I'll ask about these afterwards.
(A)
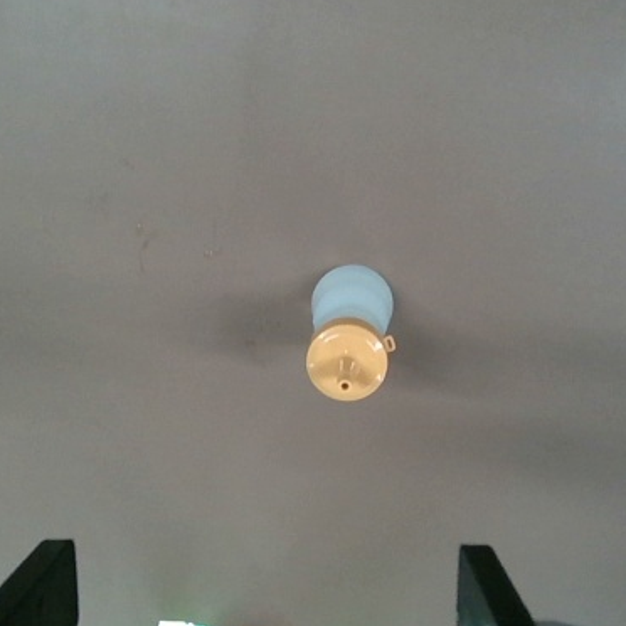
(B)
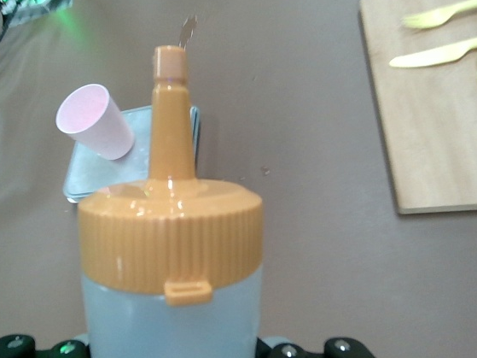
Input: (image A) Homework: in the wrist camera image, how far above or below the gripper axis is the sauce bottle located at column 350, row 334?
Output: Up 0.022 m
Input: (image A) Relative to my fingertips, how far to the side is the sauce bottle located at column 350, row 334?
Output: Right 0.036 m
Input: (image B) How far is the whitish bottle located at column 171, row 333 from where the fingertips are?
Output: 0.088 m
